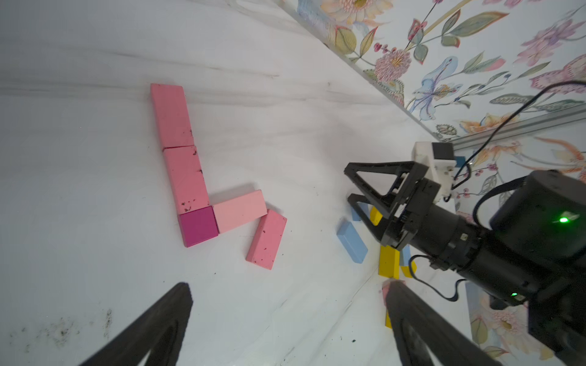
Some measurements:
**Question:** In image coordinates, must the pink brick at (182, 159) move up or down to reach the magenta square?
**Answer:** down

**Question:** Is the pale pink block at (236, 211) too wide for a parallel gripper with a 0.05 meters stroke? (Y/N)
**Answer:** N

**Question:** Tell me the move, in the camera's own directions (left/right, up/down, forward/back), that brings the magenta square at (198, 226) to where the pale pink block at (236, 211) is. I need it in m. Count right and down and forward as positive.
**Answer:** (0.031, -0.010, 0.025)

